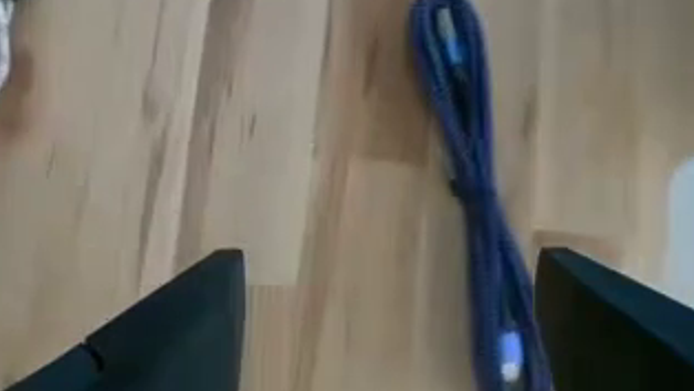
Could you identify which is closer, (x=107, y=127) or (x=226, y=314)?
(x=226, y=314)

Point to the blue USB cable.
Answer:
[474, 233]

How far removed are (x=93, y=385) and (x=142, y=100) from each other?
0.669ft

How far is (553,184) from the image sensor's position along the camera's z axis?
0.283 m

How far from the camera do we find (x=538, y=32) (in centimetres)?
29.0

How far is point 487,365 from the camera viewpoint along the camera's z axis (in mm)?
258

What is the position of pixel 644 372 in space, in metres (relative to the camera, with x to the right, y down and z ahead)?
(0.032, 0.019, 0.078)

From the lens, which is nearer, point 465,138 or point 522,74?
point 465,138

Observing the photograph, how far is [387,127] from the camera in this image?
273mm

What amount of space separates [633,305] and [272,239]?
0.186m

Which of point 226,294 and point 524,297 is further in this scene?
point 524,297

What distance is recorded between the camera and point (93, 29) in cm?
25.5

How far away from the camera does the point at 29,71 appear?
249 mm

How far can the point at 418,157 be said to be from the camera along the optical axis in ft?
0.898

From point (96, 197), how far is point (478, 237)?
5.41 inches

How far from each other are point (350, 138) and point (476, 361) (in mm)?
93

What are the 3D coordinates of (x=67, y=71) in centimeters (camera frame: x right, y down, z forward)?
(-10.0, -4.4, 25.2)

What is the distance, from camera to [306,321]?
259 millimetres
